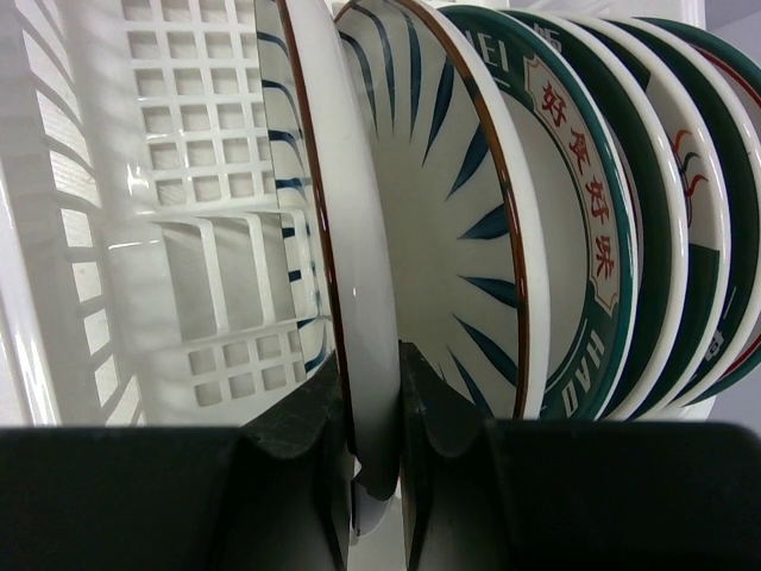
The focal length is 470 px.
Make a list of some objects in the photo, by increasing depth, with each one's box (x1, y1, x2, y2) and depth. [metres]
- white plate: [256, 0, 400, 500]; 0.090 m
- green and white plate: [337, 0, 549, 418]; 0.131 m
- green and white plate: [508, 11, 687, 419]; 0.144 m
- green and white plate: [568, 15, 731, 415]; 0.150 m
- green and white plate: [441, 6, 637, 419]; 0.150 m
- green and white plate: [615, 20, 761, 406]; 0.157 m
- green and white plate: [649, 20, 761, 403]; 0.176 m
- white plastic dish rack: [0, 0, 326, 425]; 0.217 m

